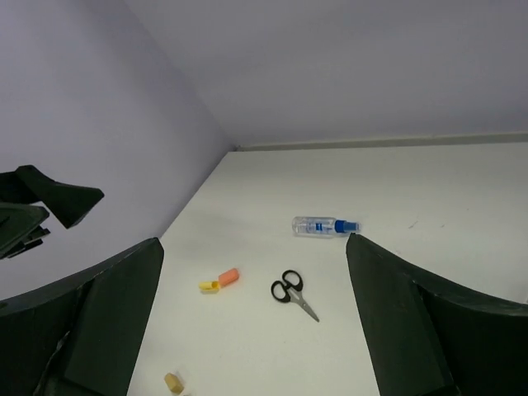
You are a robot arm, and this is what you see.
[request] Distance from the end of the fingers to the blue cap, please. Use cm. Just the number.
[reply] 42.8
